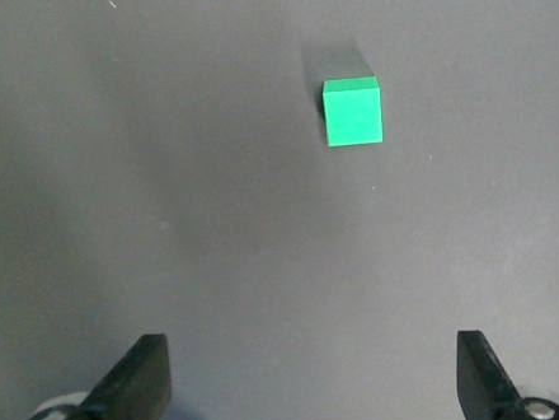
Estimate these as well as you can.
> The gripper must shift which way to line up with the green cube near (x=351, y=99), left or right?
right
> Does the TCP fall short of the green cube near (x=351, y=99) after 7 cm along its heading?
yes
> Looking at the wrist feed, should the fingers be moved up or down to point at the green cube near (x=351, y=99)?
up
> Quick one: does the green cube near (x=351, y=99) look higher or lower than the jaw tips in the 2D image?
higher
